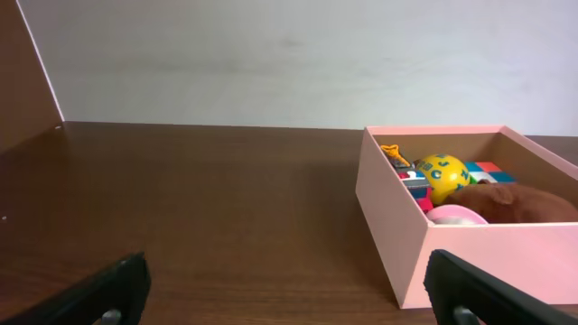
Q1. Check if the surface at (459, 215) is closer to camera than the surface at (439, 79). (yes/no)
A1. yes

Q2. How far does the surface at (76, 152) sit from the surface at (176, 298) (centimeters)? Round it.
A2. 42 centimeters

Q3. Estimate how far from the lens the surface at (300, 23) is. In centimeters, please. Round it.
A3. 54 centimeters

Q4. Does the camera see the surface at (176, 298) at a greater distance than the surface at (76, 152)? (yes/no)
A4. no

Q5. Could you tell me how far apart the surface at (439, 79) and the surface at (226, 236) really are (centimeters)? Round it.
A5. 49 centimeters

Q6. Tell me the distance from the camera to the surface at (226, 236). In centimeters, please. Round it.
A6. 35 centimeters

